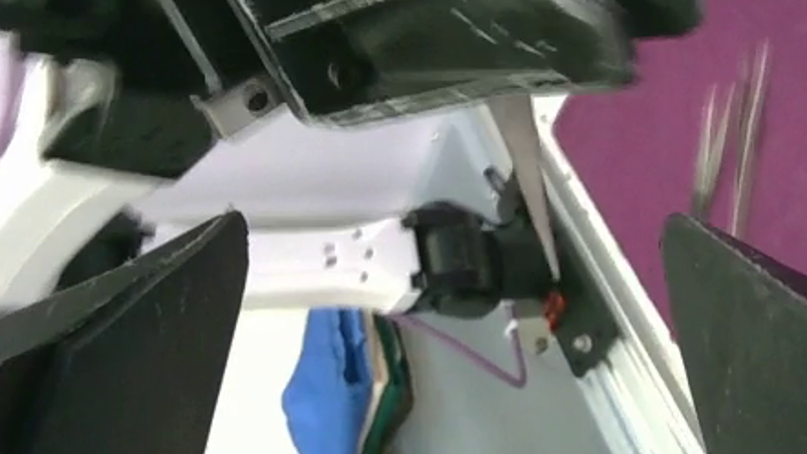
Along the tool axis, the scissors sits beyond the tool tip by 0.224 m.
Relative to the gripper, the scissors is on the right.
